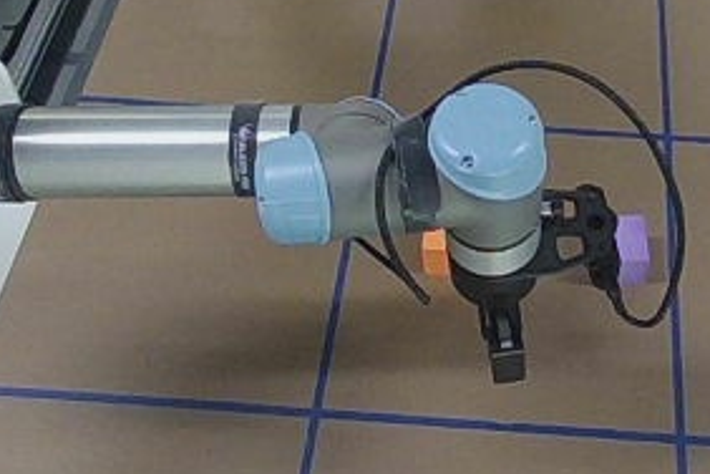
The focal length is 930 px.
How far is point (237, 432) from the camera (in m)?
1.008
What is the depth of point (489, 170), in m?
0.587
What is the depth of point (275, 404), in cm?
102.5
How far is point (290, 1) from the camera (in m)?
1.372
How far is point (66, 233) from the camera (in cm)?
114.7
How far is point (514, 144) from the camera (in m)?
0.592
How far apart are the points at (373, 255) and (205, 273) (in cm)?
20.2
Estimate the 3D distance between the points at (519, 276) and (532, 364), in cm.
36.1
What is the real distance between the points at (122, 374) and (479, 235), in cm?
59.4
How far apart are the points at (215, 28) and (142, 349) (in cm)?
49.4
